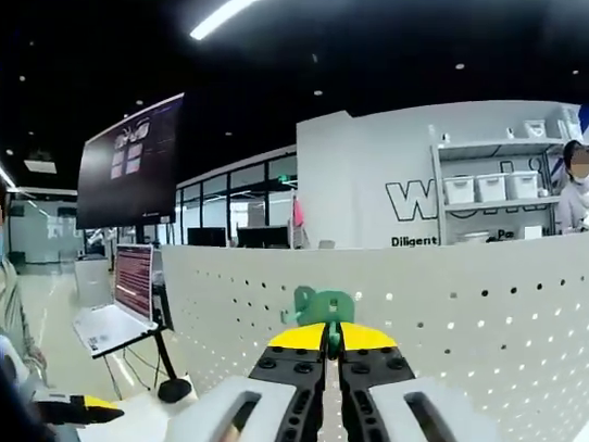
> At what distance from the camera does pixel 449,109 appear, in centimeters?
205.7
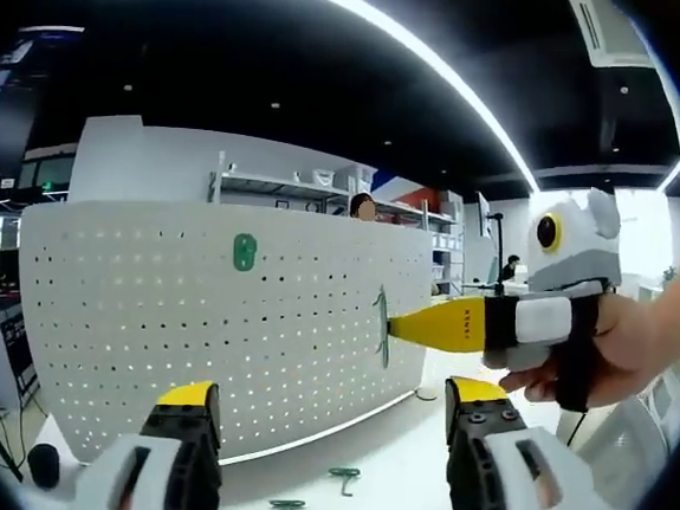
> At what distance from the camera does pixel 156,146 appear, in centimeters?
202.5
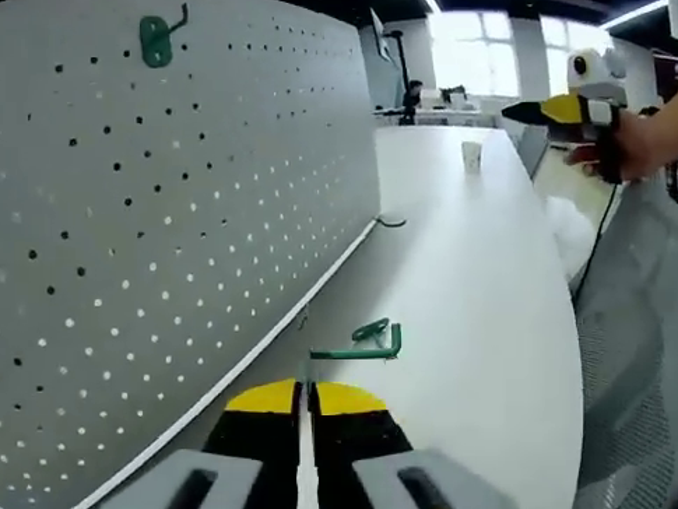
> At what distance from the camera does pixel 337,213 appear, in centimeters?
43.0
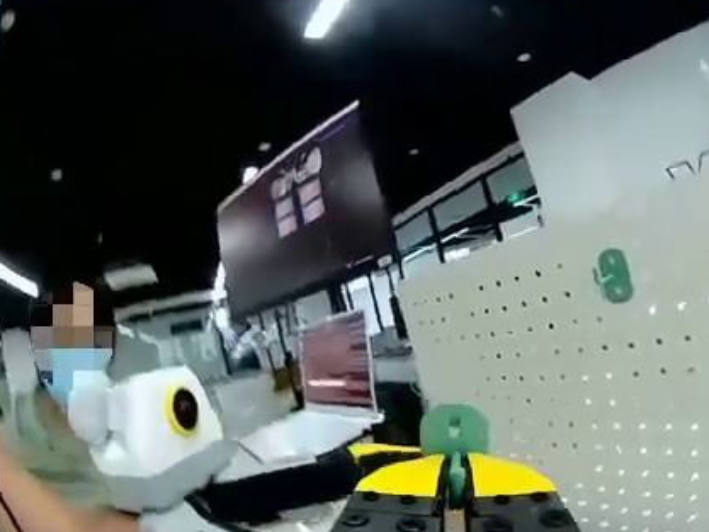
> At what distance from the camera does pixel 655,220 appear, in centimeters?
19.2
